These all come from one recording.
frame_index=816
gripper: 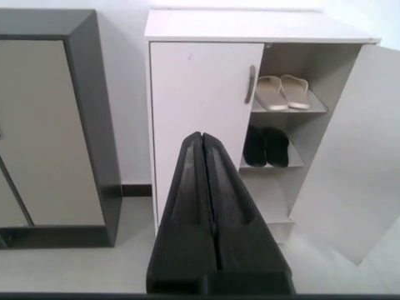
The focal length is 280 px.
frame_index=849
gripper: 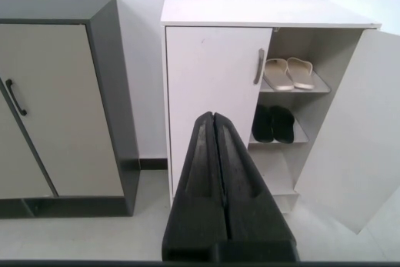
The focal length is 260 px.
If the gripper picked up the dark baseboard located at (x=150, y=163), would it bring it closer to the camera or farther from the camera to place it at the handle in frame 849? closer
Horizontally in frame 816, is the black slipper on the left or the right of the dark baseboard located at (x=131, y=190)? right
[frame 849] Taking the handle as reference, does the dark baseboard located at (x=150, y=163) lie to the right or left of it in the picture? right
